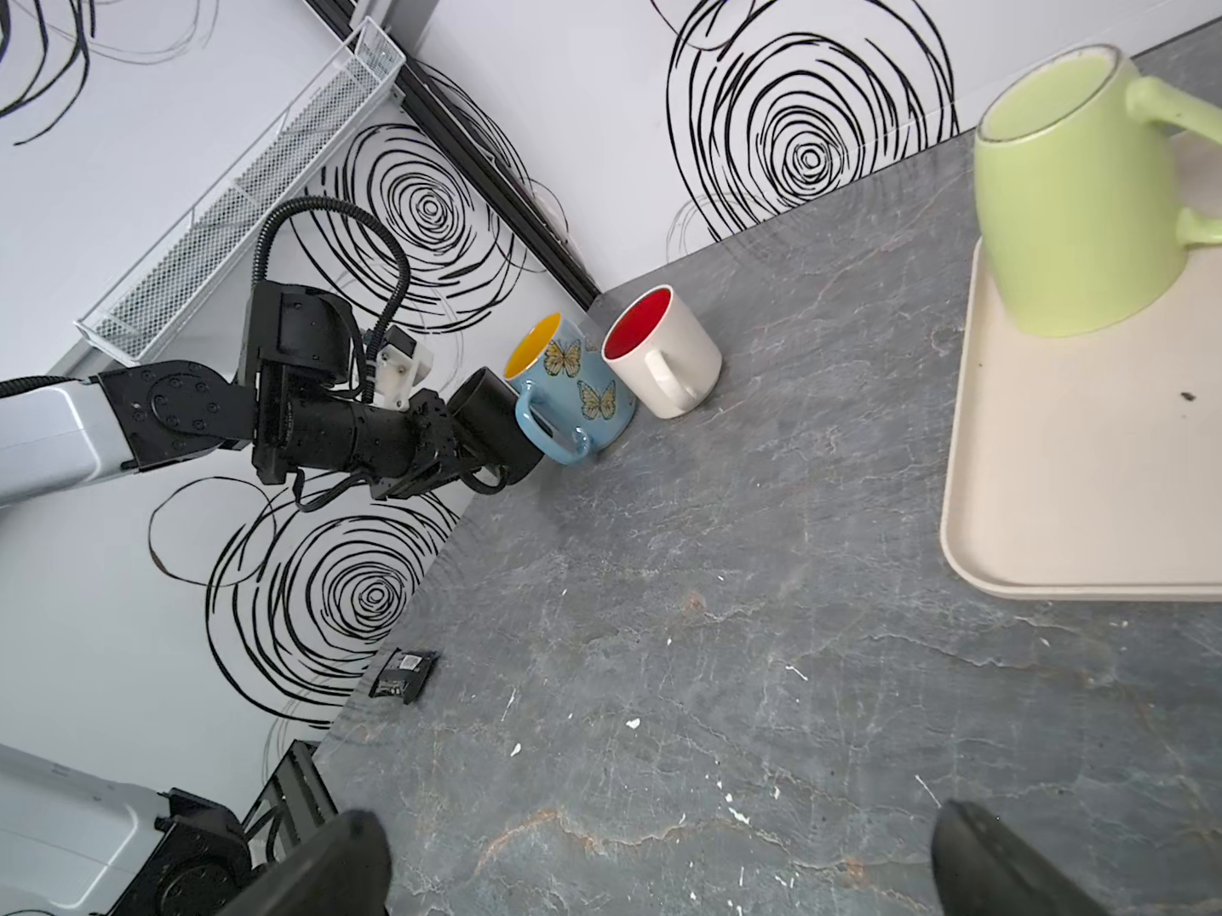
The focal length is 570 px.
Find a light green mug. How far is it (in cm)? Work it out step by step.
Location: (1087, 225)
Edges: (1036, 69), (1175, 279)
Size in the image = √((1175 − 1036)² + (279 − 69)²) = 252 px
Physical size ≈ 11.8 cm
Depth = focal length × physical size / size in the image = 570 × 11.8 / 252 = 26.7 cm
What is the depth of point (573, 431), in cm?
57.0
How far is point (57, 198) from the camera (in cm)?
56.8
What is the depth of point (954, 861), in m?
0.09
